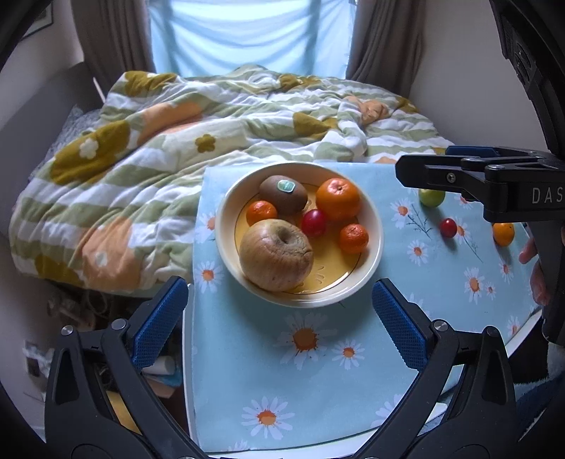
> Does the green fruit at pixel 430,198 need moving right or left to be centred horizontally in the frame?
Left.
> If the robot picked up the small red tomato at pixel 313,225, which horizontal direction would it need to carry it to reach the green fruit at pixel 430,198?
Right.
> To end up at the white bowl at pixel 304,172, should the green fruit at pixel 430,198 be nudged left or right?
Left.
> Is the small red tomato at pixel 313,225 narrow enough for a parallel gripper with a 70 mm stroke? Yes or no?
Yes.
